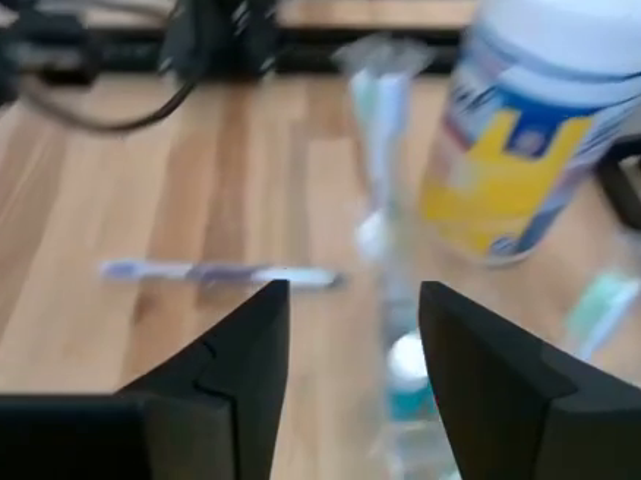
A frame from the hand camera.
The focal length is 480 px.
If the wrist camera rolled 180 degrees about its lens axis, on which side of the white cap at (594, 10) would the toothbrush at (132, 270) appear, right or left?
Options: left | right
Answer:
right
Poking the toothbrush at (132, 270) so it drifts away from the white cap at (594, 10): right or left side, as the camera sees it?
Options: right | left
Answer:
right
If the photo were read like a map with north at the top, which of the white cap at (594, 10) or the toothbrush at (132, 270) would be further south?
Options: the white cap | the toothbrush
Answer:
the toothbrush
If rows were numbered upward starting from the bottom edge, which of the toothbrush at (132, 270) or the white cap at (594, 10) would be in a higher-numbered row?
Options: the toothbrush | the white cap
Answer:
the white cap
